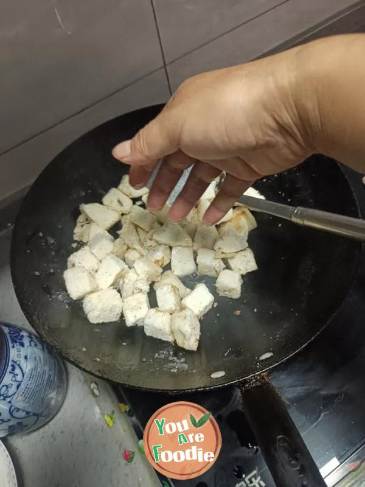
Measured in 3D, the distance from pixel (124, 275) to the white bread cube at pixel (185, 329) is 3.6 inches.
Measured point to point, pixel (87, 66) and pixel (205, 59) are 5.4 inches apart.
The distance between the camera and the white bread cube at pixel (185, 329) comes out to 20.7 inches.
